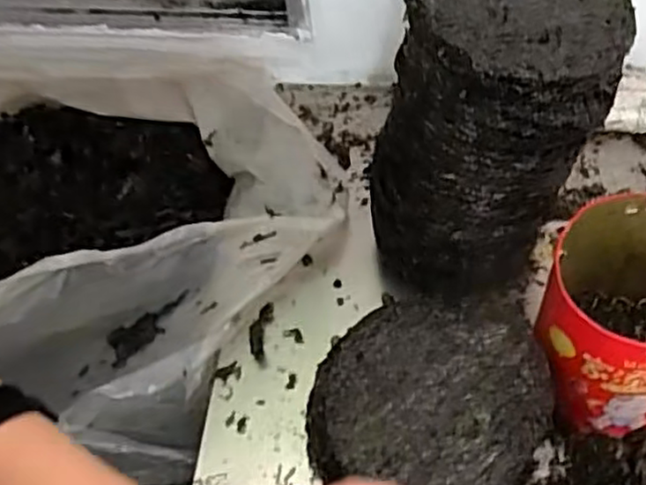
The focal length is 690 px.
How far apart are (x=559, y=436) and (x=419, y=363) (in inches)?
6.69

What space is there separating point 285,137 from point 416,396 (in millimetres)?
440

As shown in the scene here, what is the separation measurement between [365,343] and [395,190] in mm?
164

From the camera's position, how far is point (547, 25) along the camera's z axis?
0.567m

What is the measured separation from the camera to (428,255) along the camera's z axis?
2.415 ft

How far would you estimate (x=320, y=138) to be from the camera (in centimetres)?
93.7

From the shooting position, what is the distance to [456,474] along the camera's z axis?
1.868ft

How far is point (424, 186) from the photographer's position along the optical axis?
673 mm

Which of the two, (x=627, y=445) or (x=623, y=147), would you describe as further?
(x=623, y=147)

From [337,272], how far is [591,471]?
0.352m

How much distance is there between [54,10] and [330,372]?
661 mm

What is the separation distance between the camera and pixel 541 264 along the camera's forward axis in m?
0.795

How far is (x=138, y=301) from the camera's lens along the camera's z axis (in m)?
0.819

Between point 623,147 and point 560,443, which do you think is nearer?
point 560,443

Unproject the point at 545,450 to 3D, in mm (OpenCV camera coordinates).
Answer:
(220, 206, 659)

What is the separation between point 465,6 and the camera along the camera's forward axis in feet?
1.896

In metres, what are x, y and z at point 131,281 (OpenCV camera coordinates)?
(-0.194, 0.040, 0.797)

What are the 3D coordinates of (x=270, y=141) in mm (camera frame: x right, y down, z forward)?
(-63, -135, 945)

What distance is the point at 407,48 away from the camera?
0.622 m

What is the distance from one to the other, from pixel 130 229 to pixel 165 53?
0.252 metres
